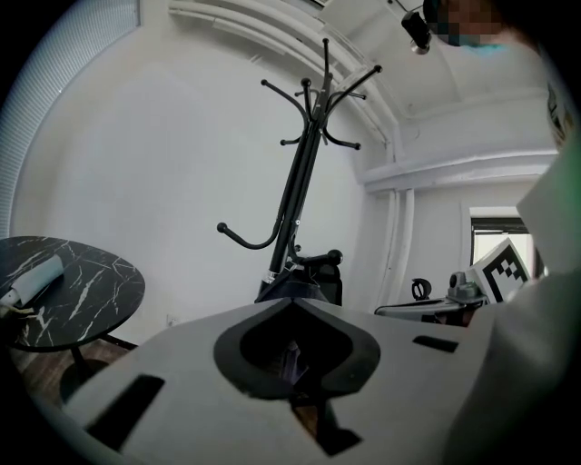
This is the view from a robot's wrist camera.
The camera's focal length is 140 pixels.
Q1. Need to know if the spot at pixel (414, 280) is further from the camera than the spot at pixel (356, 110).
A: Yes
B: No
A1. B: No

Q2. How far away from the viewer does the spot at pixel (241, 163) sit?
A: 560 millimeters
B: 1750 millimeters
C: 818 millimeters
D: 1197 millimeters
A2. C: 818 millimeters

Q3. I'd like the distance from the camera to the spot at pixel (264, 144).
A: 893 millimeters
B: 481 millimeters
A3. A: 893 millimeters

Q4. From where the camera stands, is the spot at pixel (297, 200) or the spot at pixel (379, 266) closer?
A: the spot at pixel (379, 266)
B: the spot at pixel (297, 200)
A4. B: the spot at pixel (297, 200)

Q5. What is the distance between the camera and the spot at pixel (354, 182)?
A: 2902 millimeters
B: 1437 millimeters
A5. B: 1437 millimeters

Q6. Please compute the straight-line distance between the spot at pixel (356, 110) and the spot at pixel (297, 200).
A: 3498 millimeters
B: 1939 millimeters
C: 6312 millimeters
A6. B: 1939 millimeters

